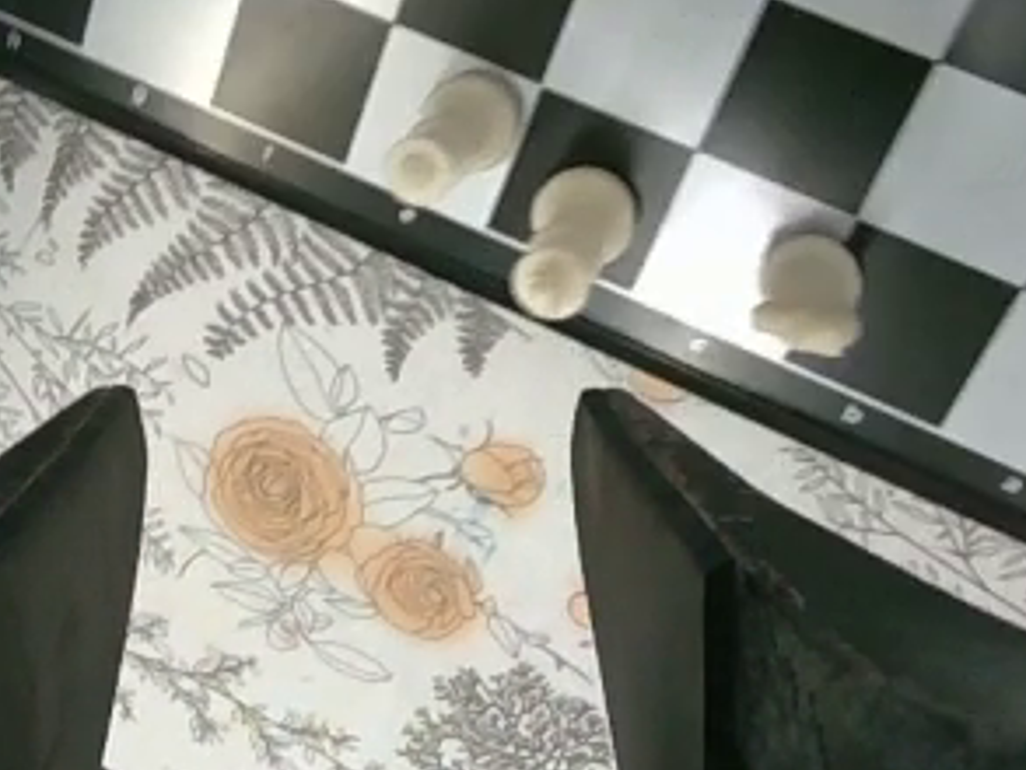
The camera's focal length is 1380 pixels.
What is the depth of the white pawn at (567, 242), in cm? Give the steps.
True span: about 1.5 cm
Endpoints: (533, 225), (608, 263)
Span in the image = sqrt((608 - 533)^2 + (263 - 225)^2) = 84 px
Distance = focal length * true span / span in the image = 1380 * 1.5 / 84 = 24.6 cm
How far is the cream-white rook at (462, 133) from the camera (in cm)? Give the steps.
True span: about 3.0 cm
Endpoints: (413, 205), (501, 78)
Span in the image = sqrt((501 - 413)^2 + (205 - 78)^2) = 155 px
Distance = focal length * true span / span in the image = 1380 * 3.0 / 155 = 26.7 cm
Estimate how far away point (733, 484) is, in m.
0.11
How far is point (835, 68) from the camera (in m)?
0.24
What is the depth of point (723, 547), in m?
0.10
